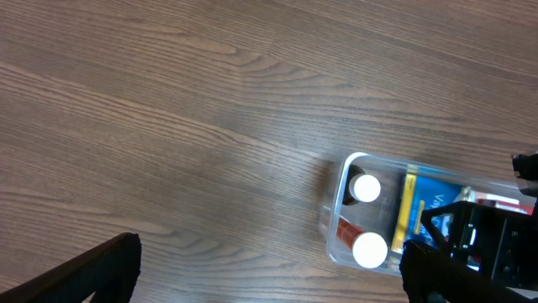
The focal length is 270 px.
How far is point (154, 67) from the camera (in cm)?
40.1
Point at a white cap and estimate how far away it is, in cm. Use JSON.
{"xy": [371, 249], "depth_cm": 26.6}
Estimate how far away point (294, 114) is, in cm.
41.0
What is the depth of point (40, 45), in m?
0.393
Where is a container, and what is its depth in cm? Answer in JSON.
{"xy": [372, 215], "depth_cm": 41.1}
